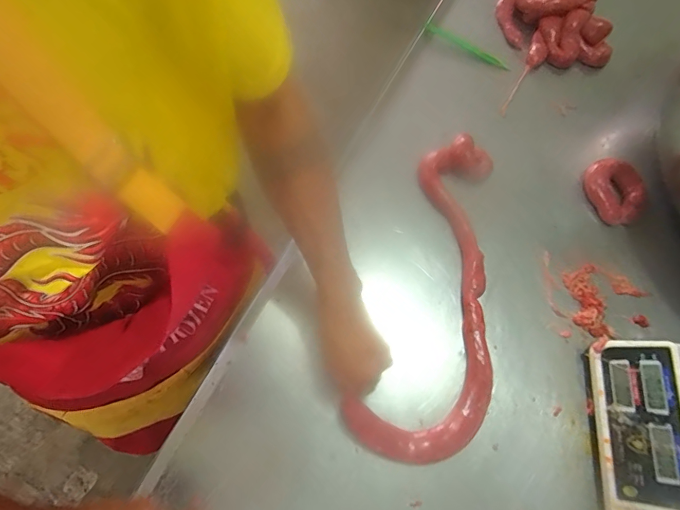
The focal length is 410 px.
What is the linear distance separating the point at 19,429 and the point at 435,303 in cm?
132.4

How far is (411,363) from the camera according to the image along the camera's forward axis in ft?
1.88

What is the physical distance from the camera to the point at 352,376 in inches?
18.36

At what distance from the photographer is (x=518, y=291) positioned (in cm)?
61.5

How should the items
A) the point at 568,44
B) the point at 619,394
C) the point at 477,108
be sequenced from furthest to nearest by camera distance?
the point at 477,108 → the point at 568,44 → the point at 619,394

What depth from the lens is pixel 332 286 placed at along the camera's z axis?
457 millimetres

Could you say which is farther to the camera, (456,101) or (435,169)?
(456,101)

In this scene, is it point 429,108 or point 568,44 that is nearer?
point 568,44

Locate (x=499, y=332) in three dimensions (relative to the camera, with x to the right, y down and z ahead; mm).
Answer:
(232, 113, 589)

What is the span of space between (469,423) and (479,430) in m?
0.03

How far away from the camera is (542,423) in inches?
21.47

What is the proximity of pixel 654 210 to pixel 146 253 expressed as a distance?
0.83m

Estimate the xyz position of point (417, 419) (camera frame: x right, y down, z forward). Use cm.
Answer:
(10.1, 21.5, 53.3)

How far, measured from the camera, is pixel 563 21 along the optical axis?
0.80 meters

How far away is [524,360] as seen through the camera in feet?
1.89

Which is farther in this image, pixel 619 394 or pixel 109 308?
pixel 619 394

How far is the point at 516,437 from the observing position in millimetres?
536

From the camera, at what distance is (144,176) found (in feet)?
0.92

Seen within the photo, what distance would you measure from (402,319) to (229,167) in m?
0.33

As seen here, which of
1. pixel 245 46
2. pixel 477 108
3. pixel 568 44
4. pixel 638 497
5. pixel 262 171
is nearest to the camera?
pixel 245 46

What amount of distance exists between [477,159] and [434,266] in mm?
206

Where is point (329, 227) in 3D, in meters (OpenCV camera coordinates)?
(-0.011, -0.029, 0.436)

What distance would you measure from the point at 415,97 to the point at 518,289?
0.64 meters
